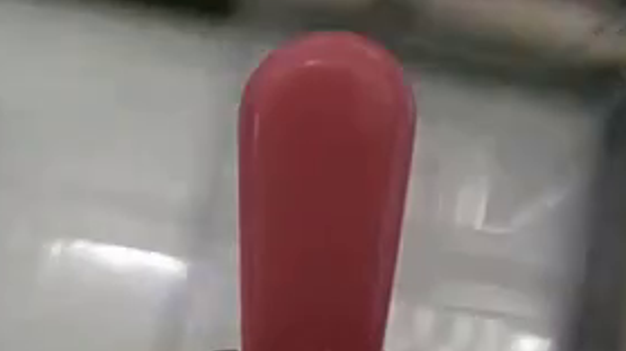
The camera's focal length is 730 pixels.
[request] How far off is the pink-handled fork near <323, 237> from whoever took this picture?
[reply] Around 3.3 in
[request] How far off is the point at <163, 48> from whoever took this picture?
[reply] Around 13.6 in
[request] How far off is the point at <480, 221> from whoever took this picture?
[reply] Around 12.2 in
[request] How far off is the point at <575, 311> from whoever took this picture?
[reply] Around 12.0 in
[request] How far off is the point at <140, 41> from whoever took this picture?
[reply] Around 13.6 in
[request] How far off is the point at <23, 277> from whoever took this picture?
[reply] Around 12.4 in
